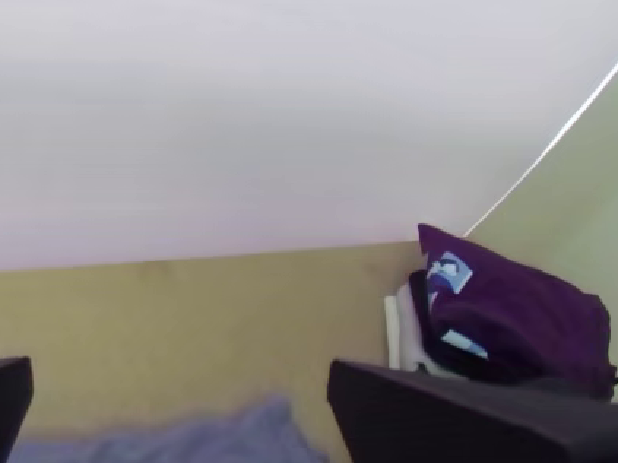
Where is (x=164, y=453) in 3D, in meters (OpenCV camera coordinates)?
(-0.118, 0.194, 0.395)

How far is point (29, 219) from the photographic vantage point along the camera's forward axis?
0.54 metres

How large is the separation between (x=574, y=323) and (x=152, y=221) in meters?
0.59

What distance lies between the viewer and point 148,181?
59.5 centimetres

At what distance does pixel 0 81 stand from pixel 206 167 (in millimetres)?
287

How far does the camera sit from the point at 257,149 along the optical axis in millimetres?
642

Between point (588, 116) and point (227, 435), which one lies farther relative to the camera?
point (588, 116)

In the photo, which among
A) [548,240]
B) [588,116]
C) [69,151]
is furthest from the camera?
[548,240]

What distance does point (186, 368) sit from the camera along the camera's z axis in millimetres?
459

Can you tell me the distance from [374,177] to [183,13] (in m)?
0.46

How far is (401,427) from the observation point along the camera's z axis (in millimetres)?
85

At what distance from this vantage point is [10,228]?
53.9 cm

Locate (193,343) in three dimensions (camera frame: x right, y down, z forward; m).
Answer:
(-0.112, 0.112, 0.480)

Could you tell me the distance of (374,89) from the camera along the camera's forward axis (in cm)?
65.5

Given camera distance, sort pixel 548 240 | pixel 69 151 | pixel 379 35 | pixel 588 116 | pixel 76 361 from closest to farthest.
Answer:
pixel 76 361, pixel 69 151, pixel 379 35, pixel 588 116, pixel 548 240

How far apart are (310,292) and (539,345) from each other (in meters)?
0.28

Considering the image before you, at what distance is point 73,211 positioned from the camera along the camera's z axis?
571mm

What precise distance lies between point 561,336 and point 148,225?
1.874ft

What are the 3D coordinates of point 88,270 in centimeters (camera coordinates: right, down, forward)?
(-21.7, 3.9, 46.5)

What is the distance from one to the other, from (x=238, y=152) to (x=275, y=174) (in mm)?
85

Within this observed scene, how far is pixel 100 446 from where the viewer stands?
368mm

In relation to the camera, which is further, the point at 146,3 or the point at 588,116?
the point at 588,116

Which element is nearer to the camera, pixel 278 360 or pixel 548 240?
pixel 278 360
